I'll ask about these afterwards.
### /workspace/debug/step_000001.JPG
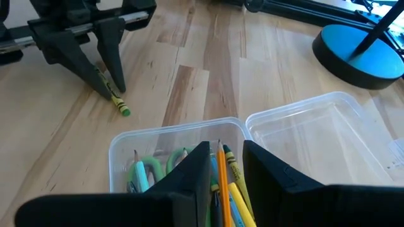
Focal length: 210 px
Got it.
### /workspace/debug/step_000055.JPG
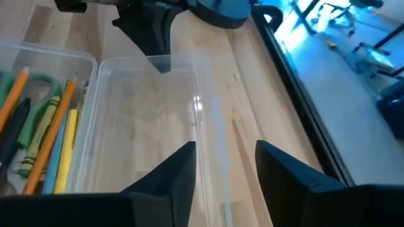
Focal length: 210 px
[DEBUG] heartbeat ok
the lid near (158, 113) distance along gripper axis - 149 mm
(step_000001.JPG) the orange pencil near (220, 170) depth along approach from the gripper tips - 58 mm
